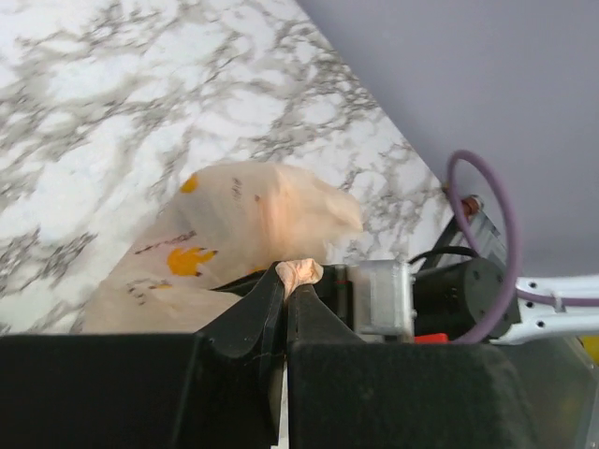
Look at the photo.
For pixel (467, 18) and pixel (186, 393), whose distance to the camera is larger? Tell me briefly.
The more distant is pixel (467, 18).
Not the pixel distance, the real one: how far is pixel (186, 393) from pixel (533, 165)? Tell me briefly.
0.770 meters or so.
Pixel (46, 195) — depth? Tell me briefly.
Looks like 0.416 meters.
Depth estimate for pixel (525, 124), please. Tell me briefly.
Estimated at 0.626 meters.
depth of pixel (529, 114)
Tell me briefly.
Around 0.613 meters.
